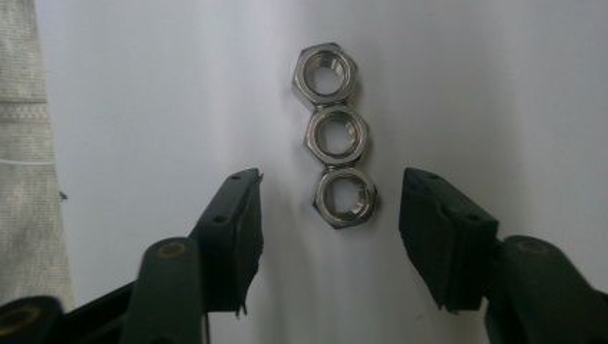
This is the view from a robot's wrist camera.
(1) If the robot picked up the hex nut at <339, 113>, which way would it have to carry it in the image to reach the steel nut at <326, 55>, down or up?
Solution: up
(2) Is the width of the steel nut at <326, 55> over 4 centimeters? Yes or no?
Solution: no
(3) The hex nut at <339, 113> wider than 0.9 centimeters? Yes or no?
Solution: yes
